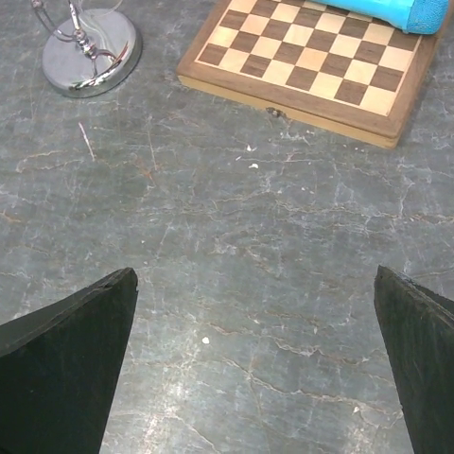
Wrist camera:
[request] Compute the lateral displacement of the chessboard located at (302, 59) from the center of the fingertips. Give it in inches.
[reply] It comes to 2.2 in right.
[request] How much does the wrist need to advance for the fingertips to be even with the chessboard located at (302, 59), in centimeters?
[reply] About 38.8 cm, forward only.
